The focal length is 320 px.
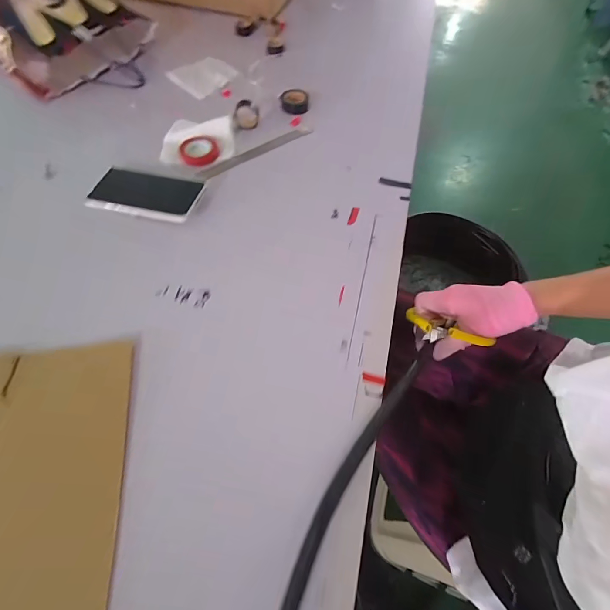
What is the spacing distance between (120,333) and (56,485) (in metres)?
0.22

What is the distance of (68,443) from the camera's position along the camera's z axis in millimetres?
413

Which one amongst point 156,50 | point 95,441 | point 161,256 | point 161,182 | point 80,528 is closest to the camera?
point 80,528

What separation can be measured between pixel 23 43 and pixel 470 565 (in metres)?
1.00

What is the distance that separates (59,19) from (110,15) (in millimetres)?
87

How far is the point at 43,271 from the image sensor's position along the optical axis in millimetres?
503

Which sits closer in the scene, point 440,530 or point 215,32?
point 440,530

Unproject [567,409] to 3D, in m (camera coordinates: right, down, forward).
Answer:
(0.223, 0.089, 0.276)

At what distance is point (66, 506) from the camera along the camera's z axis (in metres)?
0.35

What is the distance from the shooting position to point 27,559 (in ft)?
0.98

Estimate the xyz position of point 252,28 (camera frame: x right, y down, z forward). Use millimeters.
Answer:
(-115, -603, 705)

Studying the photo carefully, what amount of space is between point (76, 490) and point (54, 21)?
76.4 cm

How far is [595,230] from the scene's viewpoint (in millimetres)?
1357

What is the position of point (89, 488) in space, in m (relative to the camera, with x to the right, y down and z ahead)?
(-0.252, 0.214, 0.378)

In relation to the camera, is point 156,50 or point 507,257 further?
point 507,257

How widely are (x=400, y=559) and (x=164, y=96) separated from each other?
0.99 m

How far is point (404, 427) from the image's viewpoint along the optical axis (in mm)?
451

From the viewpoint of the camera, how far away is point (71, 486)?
1.228ft

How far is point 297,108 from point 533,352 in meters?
0.54

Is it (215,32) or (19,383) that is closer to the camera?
(19,383)

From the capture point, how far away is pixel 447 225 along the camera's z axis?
1159mm

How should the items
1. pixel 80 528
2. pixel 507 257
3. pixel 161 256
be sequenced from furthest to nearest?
pixel 507 257 > pixel 161 256 > pixel 80 528

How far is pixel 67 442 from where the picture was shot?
0.41 m
